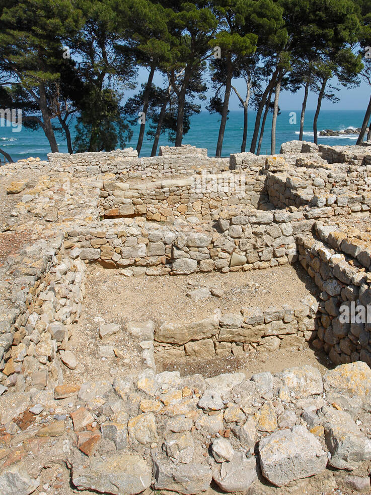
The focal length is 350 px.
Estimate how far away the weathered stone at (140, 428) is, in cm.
282.8
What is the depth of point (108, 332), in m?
4.88
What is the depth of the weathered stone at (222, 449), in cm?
269.3
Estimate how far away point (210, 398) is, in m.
3.15
